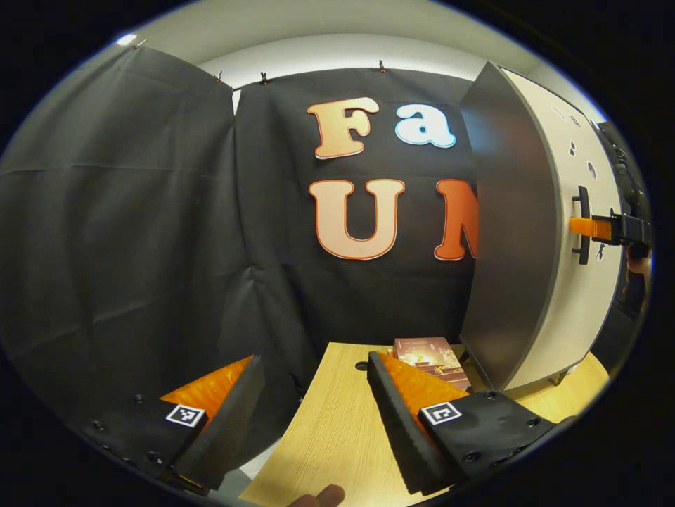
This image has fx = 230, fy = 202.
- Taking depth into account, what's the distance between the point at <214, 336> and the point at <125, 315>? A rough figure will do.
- 353 mm
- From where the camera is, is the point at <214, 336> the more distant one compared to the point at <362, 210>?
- No
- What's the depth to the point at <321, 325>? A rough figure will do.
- 933 mm
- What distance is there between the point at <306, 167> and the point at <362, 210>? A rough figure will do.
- 296 mm
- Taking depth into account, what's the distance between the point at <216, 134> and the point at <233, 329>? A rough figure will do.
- 853 mm
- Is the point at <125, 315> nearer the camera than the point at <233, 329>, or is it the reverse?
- The point at <125, 315>
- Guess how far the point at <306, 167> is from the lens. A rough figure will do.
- 827 mm
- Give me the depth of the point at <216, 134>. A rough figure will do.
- 656 mm
